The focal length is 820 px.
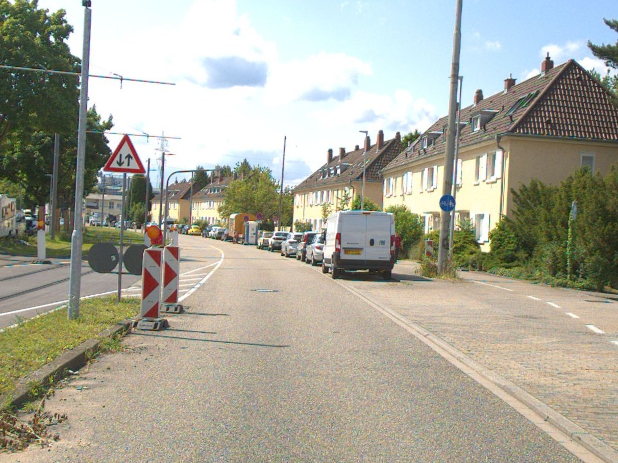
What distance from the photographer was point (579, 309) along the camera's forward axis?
60.6 ft

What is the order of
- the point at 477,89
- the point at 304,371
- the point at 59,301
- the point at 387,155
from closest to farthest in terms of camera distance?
1. the point at 304,371
2. the point at 59,301
3. the point at 477,89
4. the point at 387,155

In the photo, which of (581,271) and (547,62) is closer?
(581,271)

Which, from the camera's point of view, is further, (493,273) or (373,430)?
(493,273)

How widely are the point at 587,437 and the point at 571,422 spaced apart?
0.45 meters

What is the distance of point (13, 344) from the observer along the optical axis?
9839 mm

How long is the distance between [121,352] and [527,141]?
3162 cm

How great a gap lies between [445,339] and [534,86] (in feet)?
111

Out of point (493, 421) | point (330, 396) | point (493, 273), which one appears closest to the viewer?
point (493, 421)

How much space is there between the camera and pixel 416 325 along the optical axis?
1415cm

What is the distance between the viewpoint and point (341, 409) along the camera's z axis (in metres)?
7.20

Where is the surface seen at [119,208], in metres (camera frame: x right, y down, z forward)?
(-2.95, -0.34, 12.79)

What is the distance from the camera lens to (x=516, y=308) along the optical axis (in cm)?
1821

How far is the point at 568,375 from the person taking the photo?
30.6 feet

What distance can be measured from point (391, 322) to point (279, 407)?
765cm

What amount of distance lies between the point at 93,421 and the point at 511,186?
112 ft

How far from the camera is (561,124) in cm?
3924

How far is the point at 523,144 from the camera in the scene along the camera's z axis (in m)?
38.7

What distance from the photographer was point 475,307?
18.1 m

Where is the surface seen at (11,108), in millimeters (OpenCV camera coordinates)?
(-16444, -6466, 45533)

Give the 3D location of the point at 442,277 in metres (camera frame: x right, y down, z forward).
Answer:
(4.58, 1.50, 28.37)

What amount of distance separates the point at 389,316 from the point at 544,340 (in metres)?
3.75
